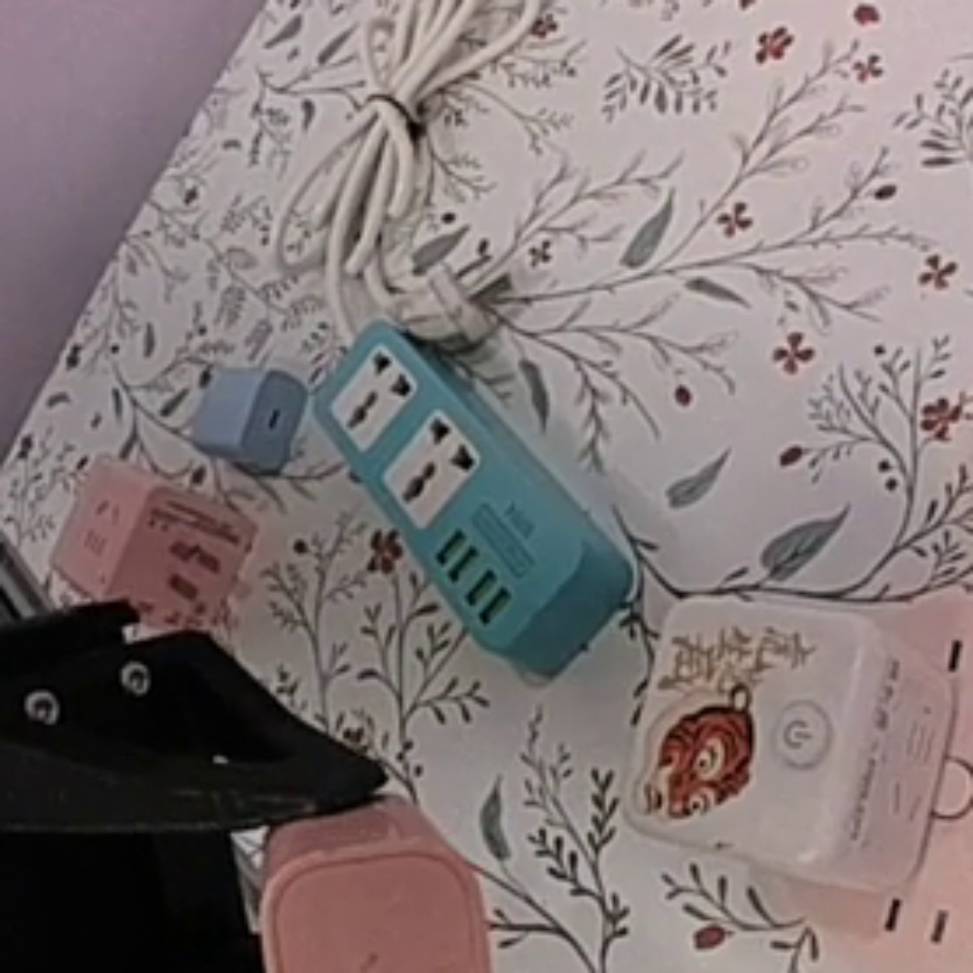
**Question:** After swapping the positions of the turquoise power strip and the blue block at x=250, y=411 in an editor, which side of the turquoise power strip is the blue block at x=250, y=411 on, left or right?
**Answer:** Right

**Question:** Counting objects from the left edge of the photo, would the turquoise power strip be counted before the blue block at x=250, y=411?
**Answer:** No

